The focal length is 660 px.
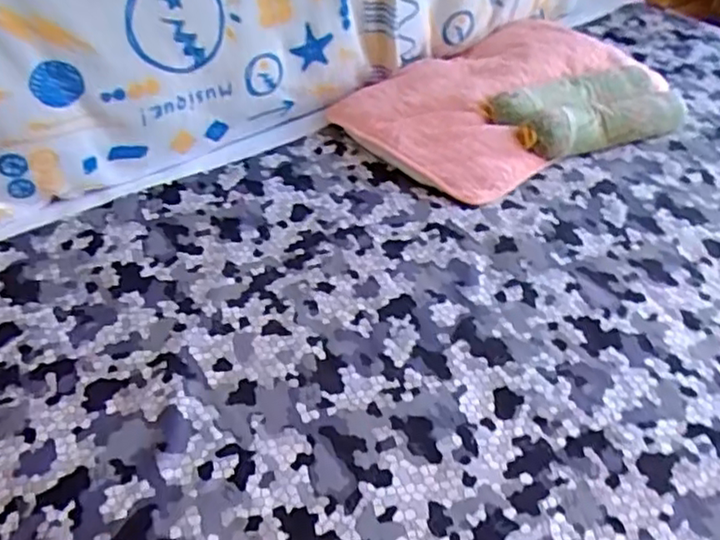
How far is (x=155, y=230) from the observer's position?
1.07 meters

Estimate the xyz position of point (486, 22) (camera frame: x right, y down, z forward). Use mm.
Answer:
(291, -572, 1519)

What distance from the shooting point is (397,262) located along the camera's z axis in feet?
3.38

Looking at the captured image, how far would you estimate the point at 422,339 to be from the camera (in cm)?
91.6

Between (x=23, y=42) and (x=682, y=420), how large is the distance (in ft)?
3.37

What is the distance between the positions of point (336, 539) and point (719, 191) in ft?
3.05

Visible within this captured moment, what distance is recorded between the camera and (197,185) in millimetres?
1164

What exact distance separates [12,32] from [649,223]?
1.03 m

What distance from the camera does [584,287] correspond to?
0.99 metres

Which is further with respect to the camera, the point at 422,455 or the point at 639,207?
the point at 639,207

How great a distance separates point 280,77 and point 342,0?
0.589 ft

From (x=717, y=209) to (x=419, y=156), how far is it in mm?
524

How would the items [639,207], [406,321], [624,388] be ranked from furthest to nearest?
1. [639,207]
2. [406,321]
3. [624,388]

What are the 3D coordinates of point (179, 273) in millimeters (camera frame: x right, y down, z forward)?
(-273, 6, 992)

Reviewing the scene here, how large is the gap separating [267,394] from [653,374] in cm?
50.5

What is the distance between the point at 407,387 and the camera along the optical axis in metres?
0.85

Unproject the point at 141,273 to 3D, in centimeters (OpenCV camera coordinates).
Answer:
(-33.0, 0.6, 98.7)

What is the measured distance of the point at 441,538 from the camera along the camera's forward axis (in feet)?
2.29

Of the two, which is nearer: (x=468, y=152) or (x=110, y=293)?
(x=110, y=293)

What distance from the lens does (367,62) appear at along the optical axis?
4.467 feet

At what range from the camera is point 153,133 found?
1.14 metres

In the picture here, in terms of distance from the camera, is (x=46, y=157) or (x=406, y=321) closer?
(x=406, y=321)

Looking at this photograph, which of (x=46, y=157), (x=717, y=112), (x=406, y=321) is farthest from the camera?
(x=717, y=112)
